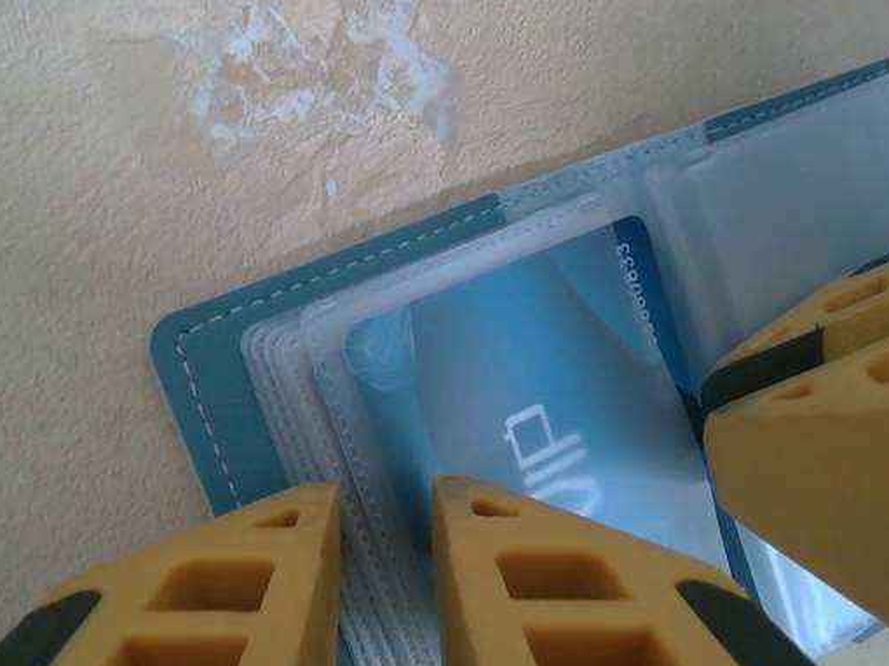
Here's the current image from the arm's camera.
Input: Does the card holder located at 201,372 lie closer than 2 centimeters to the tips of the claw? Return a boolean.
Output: False
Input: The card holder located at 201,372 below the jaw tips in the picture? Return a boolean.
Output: False
